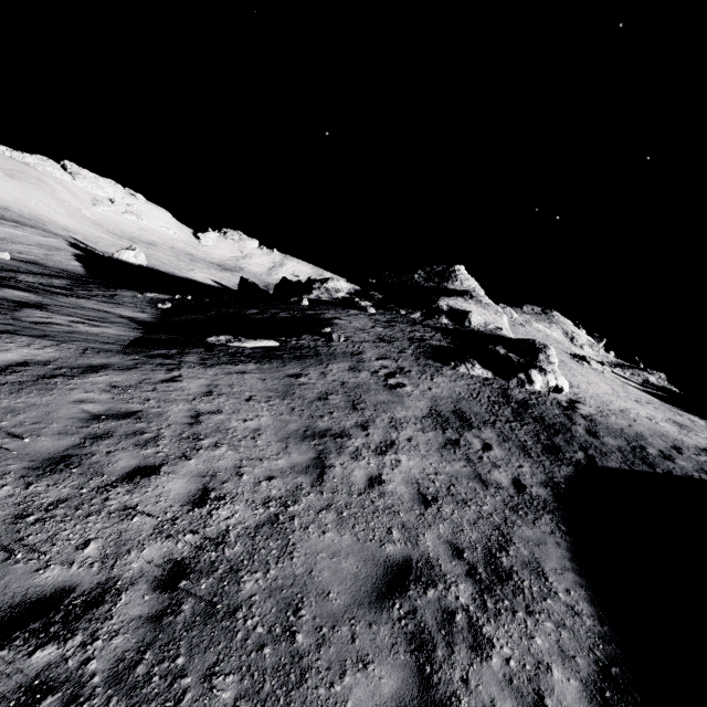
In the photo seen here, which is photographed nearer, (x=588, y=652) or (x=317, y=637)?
(x=317, y=637)

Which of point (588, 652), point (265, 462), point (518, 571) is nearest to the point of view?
point (588, 652)

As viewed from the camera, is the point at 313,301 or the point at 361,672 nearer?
the point at 361,672

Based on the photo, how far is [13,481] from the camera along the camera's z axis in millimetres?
4656

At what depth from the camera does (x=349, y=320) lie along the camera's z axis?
24.8 metres

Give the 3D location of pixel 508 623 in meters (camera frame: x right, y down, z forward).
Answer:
(2.02, 3.52, 4.60)

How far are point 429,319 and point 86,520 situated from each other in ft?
96.1

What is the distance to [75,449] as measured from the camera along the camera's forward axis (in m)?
5.60

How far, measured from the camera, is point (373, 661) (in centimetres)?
367

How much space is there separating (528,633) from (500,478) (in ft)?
15.2

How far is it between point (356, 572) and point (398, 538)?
1.14 meters

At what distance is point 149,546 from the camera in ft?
14.3

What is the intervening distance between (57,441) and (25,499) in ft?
4.64

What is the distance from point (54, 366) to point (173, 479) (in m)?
5.21

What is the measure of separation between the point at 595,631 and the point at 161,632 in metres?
5.53

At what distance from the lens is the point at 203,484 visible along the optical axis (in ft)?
18.6

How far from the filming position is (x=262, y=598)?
4086 millimetres

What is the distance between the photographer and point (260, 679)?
3285 mm

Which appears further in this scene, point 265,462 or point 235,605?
point 265,462

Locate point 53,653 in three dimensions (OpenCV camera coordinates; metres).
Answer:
(-2.66, 2.66, 3.14)

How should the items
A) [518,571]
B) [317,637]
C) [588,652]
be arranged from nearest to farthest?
[317,637] < [588,652] < [518,571]

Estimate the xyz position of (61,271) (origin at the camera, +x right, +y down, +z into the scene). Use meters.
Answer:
(-28.75, -8.10, 34.78)

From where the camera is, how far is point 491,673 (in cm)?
388
